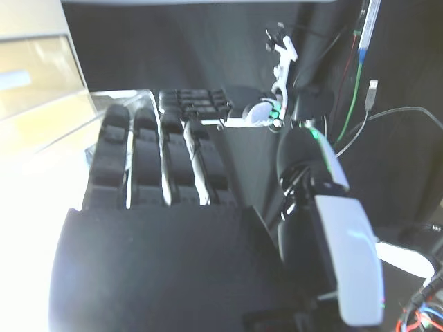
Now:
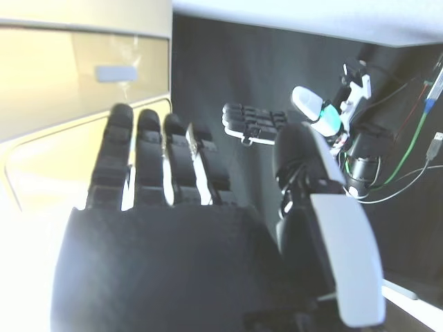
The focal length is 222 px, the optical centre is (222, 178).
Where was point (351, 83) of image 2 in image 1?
[276, 47]
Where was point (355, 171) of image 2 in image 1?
hidden
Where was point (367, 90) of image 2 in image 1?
[293, 52]
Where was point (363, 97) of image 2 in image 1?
[291, 60]
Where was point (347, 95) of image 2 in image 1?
[278, 61]
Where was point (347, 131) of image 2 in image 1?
[285, 96]
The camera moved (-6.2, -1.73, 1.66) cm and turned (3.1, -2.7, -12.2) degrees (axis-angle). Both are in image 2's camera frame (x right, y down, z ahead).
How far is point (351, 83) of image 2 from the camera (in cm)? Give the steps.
In image 1: (276, 47)
Lens distortion: too large to triangulate
Depth by eye ≈ 37.5 cm
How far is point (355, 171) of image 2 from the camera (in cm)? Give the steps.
In image 1: hidden, so can't triangulate
Depth by eye ≈ 46.1 cm
